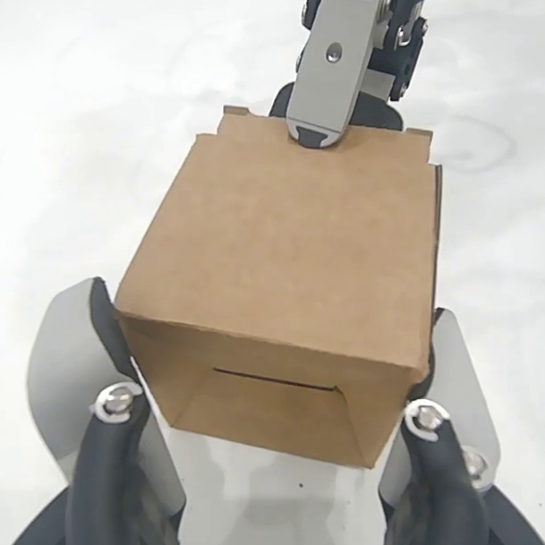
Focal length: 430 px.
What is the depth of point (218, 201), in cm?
13.0
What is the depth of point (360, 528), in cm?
15.2
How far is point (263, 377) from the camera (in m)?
0.117
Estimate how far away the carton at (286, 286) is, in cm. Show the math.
True size ≈ 8.1 cm
Edge pixels: (128, 267), (433, 304)
Apparent size = √((433 − 128)² + (304 − 267)²) = 307 px
Depth = focal length × true size ÷ apparent size = 430 × 8.1 ÷ 307 = 11.3 cm
